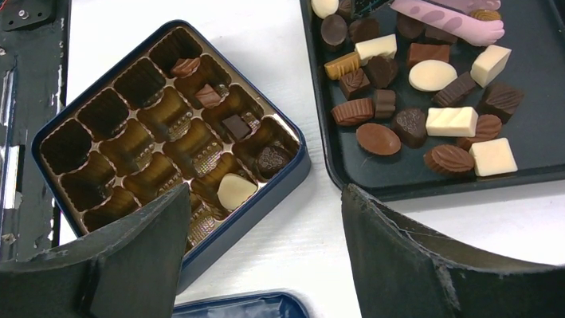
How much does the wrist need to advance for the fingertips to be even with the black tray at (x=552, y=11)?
21.4 cm

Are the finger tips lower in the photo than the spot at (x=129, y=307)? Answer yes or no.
no

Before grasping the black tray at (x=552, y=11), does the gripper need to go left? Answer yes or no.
no

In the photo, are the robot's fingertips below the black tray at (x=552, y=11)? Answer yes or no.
yes

